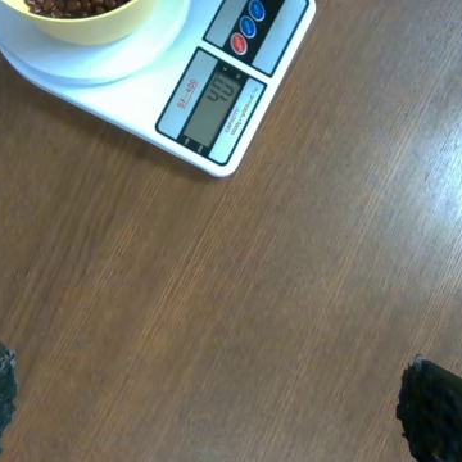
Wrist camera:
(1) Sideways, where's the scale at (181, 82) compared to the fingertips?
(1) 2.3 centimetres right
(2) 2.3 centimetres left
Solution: (2)
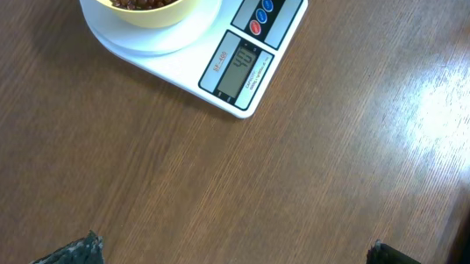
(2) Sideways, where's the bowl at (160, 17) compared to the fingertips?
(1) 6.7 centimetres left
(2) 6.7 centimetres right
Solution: (1)
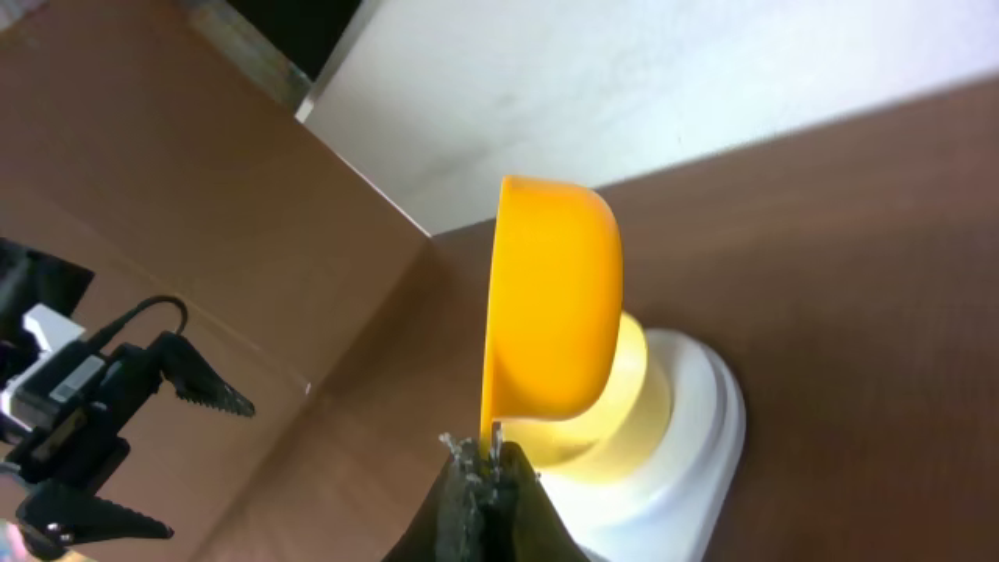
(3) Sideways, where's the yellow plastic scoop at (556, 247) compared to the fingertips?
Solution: 1.3 centimetres right
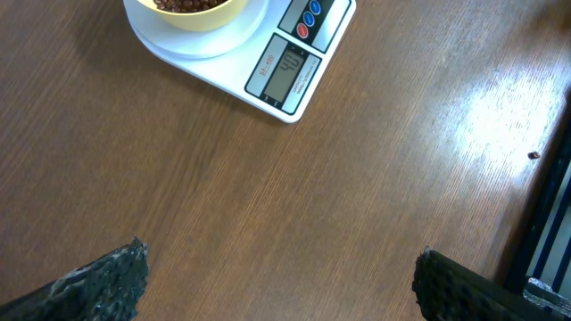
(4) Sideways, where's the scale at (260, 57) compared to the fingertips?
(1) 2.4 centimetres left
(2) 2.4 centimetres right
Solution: (1)
